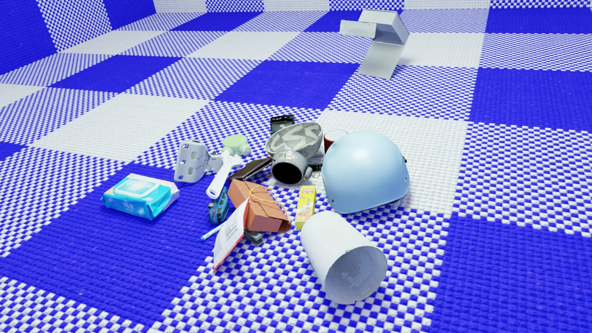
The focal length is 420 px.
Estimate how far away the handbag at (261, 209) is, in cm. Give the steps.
Edge pixels: (237, 179), (273, 232)
True size across the view ≈ 16.0 cm
Apparent size = √((273 − 237)² + (232 − 179)²) = 64 px
Depth = focal length × true size ÷ apparent size = 420 × 16.0 ÷ 64 = 105.0 cm
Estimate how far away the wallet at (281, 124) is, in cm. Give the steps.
Edge pixels: (270, 126), (295, 122)
True size across the view ≈ 8.7 cm
Apparent size = √((295 − 270)² + (126 − 122)²) = 25 px
Depth = focal length × true size ÷ apparent size = 420 × 8.7 ÷ 25 = 146.2 cm
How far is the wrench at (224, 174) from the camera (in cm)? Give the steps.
Edge pixels: (236, 154), (208, 196)
True size across the view ≈ 13.9 cm
Apparent size = √((236 − 208)² + (196 − 154)²) = 50 px
Depth = focal length × true size ÷ apparent size = 420 × 13.9 ÷ 50 = 116.8 cm
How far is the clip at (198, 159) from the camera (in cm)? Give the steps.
Edge pixels: (176, 163), (223, 163)
True size across the view ≈ 13.8 cm
Apparent size = 223 − 176 = 47 px
Depth = focal length × true size ÷ apparent size = 420 × 13.8 ÷ 47 = 123.3 cm
